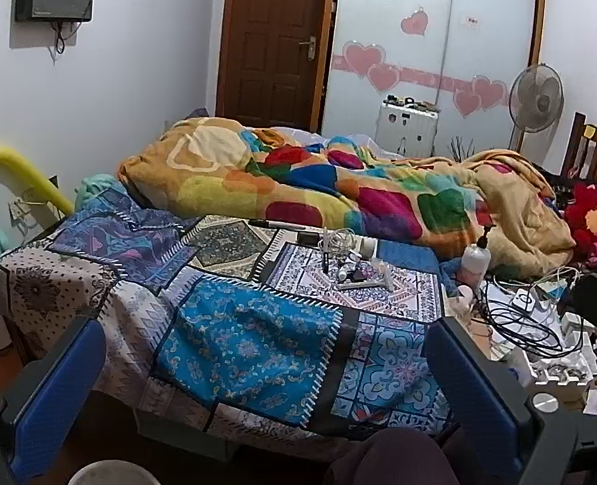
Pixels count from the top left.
The Euclidean distance from the surface at 301,264 to the surface at 211,144 measures 54.3 centimeters.
For the surface at 296,138 versus the surface at 519,121, the deeper object is the surface at 519,121.
The z-distance from the camera to the surface at 301,264 is 74.4 centimeters.
The range offset of the surface at 211,144 beyond the surface at 198,260 is 37.5 centimeters.
